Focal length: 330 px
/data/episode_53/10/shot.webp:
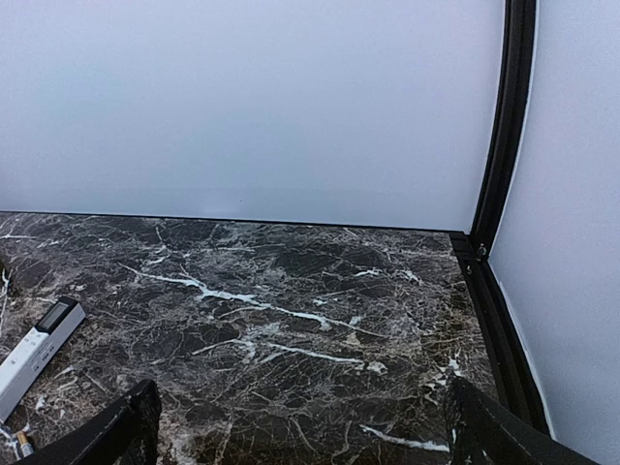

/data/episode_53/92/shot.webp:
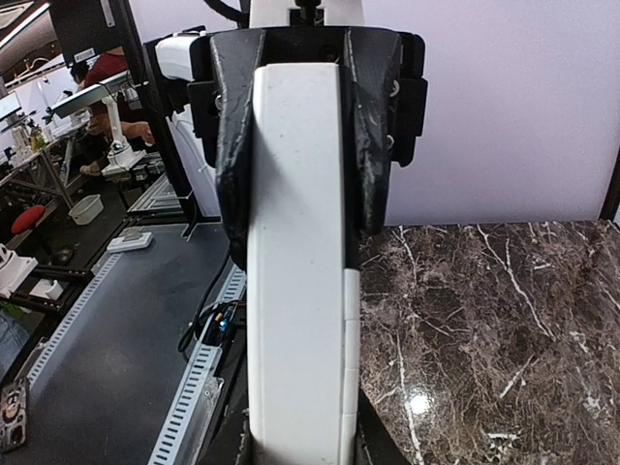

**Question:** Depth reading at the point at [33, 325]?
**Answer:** 61.5 centimeters

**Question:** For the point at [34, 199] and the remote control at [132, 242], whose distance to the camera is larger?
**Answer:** the point at [34, 199]

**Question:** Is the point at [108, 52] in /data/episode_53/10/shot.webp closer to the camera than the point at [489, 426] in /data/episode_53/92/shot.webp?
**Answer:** nope

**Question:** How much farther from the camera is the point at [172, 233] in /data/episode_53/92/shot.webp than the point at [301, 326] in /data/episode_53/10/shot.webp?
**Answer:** 47.5 centimeters

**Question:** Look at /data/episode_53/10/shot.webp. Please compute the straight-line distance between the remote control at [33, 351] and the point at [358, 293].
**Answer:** 33.2 centimeters

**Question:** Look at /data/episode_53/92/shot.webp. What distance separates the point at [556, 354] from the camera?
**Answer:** 35.2 centimeters

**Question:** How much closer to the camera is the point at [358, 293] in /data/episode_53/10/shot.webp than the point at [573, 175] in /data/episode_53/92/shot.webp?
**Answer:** 19.5 centimeters

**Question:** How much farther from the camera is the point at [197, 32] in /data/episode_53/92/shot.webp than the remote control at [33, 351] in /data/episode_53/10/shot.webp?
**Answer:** 15.3 centimeters

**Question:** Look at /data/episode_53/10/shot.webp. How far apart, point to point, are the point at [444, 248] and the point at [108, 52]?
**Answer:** 54.4 centimeters

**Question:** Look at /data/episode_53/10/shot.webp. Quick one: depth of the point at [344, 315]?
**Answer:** 30.8 centimeters

